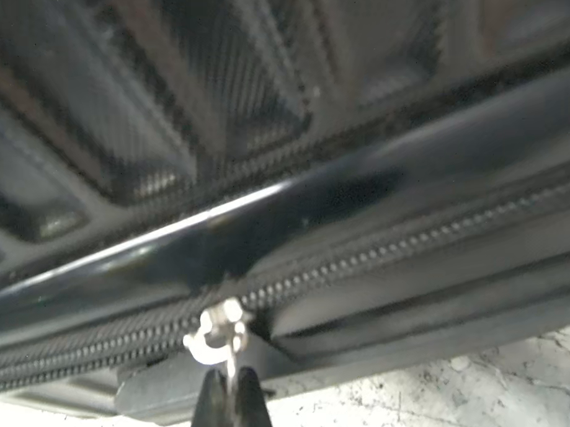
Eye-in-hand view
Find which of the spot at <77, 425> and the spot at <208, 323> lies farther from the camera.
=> spot at <77, 425>
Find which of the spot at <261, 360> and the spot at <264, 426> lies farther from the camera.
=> spot at <261, 360>
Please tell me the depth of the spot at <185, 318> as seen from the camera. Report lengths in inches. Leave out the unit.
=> 3.7
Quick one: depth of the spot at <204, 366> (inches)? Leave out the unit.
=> 4.1
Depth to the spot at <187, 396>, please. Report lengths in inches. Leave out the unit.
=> 4.2
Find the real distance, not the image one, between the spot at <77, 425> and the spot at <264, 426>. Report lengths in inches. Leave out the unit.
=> 7.2
